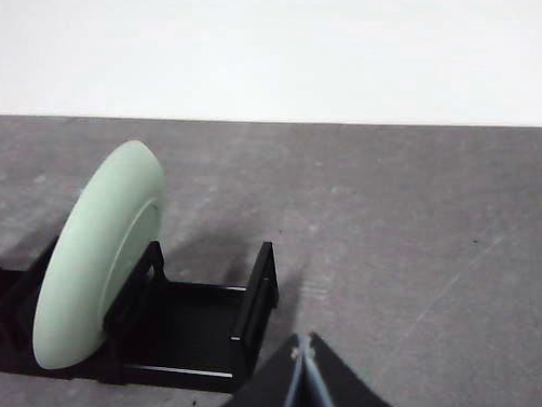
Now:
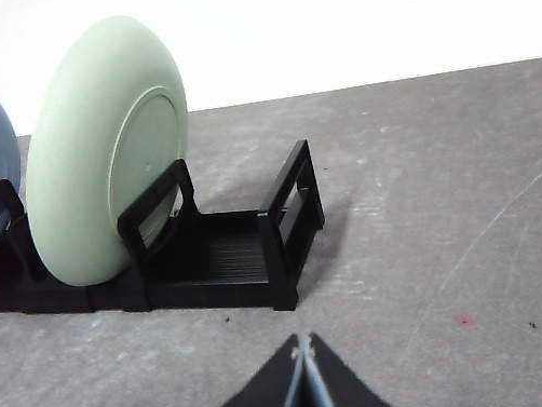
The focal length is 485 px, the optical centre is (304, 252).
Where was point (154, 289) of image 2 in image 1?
[130, 369]
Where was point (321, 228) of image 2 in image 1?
[275, 307]
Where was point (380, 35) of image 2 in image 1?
[339, 81]
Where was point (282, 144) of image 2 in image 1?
[240, 188]
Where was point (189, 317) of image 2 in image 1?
[160, 396]
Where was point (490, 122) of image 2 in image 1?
[425, 203]
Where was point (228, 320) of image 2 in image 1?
[194, 403]
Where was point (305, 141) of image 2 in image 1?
[270, 243]
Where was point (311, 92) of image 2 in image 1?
[268, 120]
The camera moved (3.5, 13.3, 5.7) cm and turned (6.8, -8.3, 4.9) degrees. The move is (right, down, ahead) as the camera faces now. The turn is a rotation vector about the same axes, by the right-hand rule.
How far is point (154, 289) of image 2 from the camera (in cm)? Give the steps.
Match in image 1: (130, 369)
Lens distortion: small
With the camera's turn undone = (130, 369) rotated by (-6.8, 8.3, -4.9) degrees = (214, 438)
Parallax in y = 438 - 289 = 149 px
Pixels from centre = 438 - 252 = 186 px
Depth = (focal length * move down - pixels from centre * move ahead) / parallax = (485 * 13.3 - 186 * 5.7) / 149 = (6450.5 - 1060.2) / 149 = 5390.3 / 149 = 36.2 cm
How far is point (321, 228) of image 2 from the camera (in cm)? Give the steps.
Match in image 1: (275, 307)
Lens distortion: small
With the camera's turn undone = (275, 307) rotated by (-6.8, 8.3, -4.9) degrees = (353, 366)
Parallax in y = 366 - 228 = 138 px
Pixels from centre = 366 - 252 = 114 px
Depth = (focal length * move down - pixels from centre * move ahead) / parallax = (485 * 13.3 - 114 * 5.7) / 138 = (6450.5 - 649.8) / 138 = 5800.7 / 138 = 42.0 cm
